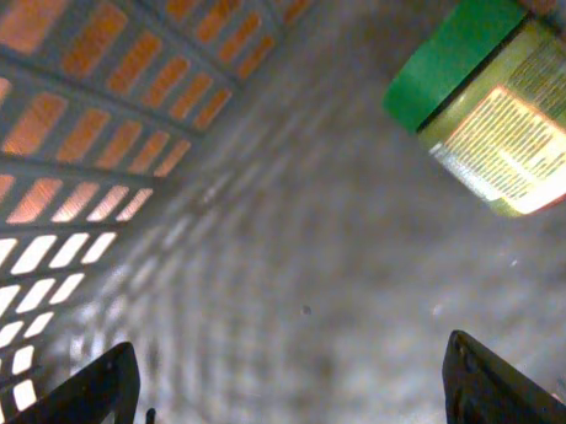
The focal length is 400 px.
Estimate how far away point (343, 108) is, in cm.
22.7
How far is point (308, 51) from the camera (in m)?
0.224
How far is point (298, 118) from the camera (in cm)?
23.3
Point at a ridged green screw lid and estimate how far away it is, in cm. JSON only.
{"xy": [481, 22], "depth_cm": 15.1}
